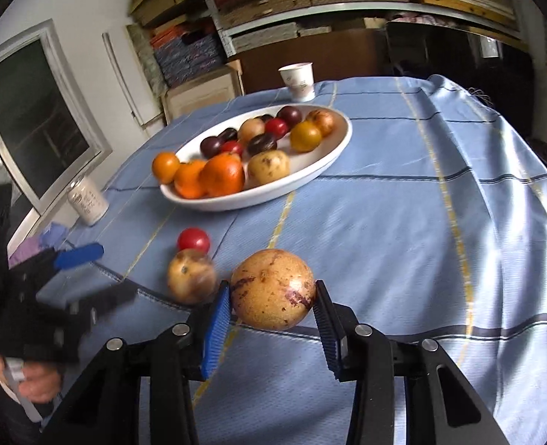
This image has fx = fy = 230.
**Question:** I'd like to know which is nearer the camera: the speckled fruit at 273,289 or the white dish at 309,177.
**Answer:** speckled fruit

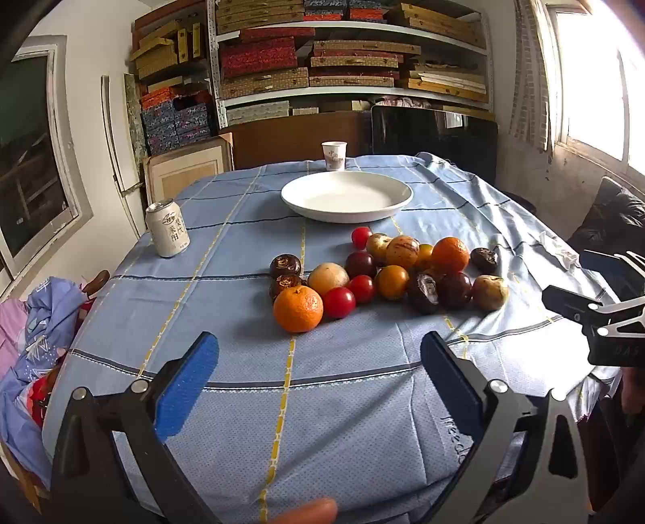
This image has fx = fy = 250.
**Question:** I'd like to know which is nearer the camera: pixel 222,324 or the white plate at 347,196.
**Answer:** pixel 222,324

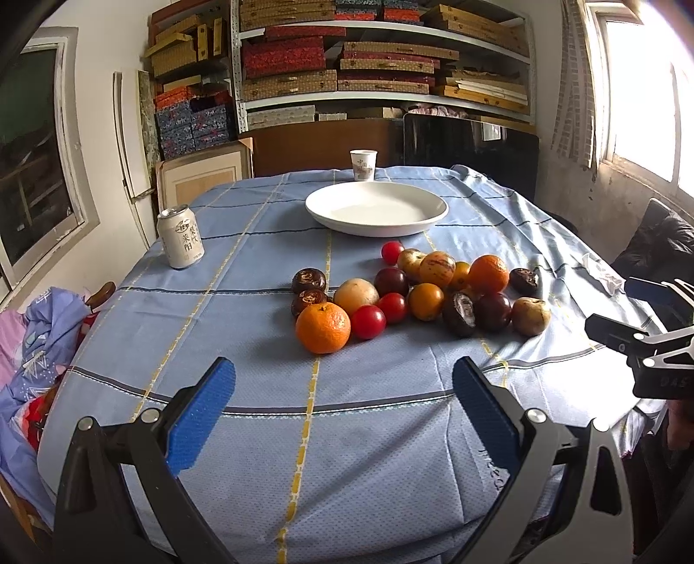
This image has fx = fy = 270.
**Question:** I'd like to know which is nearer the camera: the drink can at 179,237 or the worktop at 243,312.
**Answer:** worktop

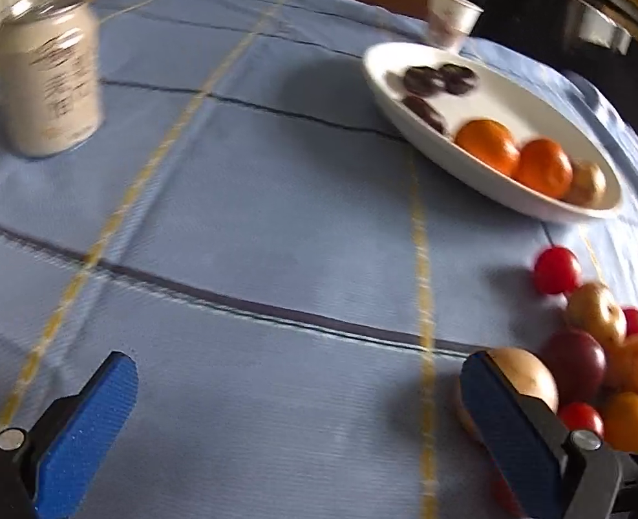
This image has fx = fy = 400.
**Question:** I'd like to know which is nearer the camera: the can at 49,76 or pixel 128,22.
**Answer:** can at 49,76

